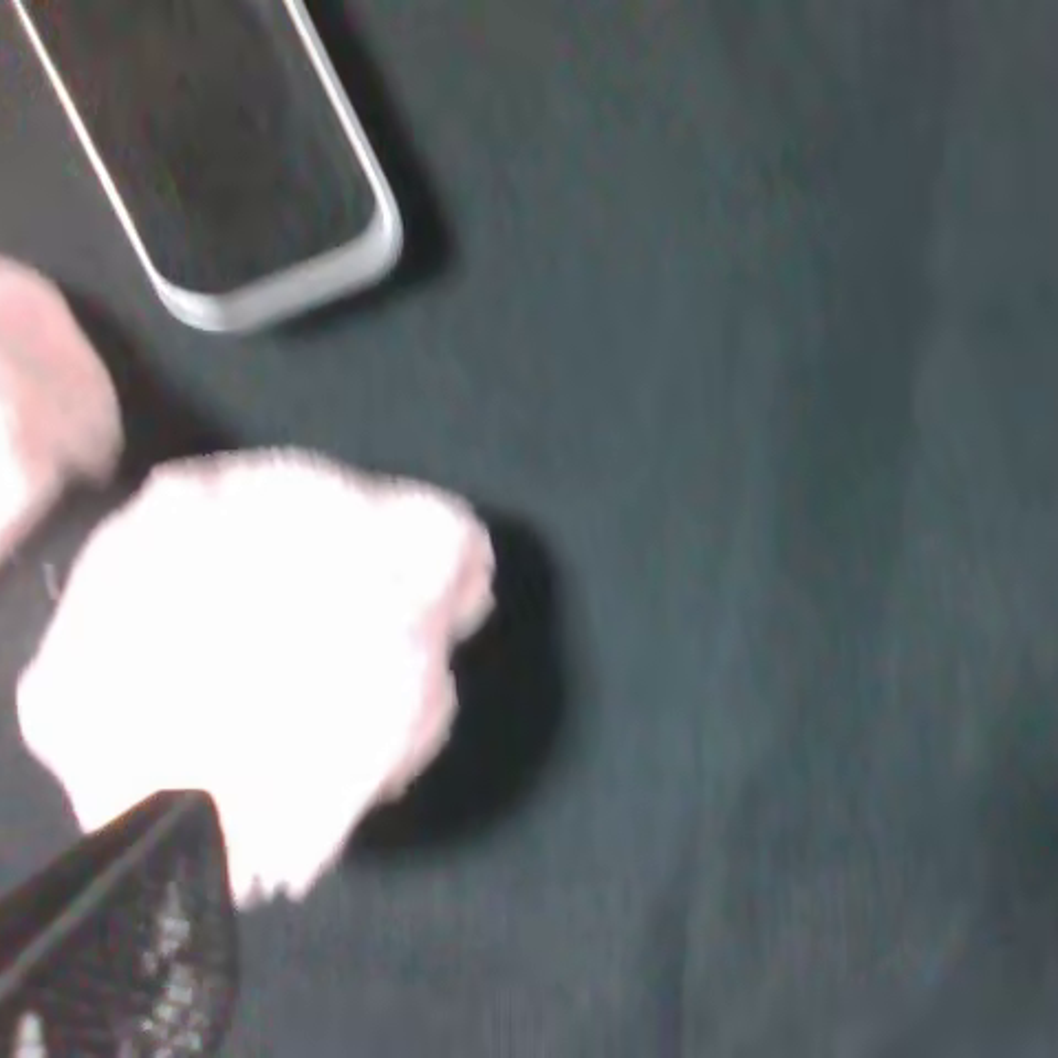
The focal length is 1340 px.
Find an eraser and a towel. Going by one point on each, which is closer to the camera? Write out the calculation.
Eraser: at (212, 157), depth ≈ 33.2 cm
Towel: at (258, 664), depth ≈ 28.5 cm
Depths: 28.5 < 33.2
Closer to the camera: towel
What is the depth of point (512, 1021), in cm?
37.3
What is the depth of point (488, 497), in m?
0.358
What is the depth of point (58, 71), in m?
0.328
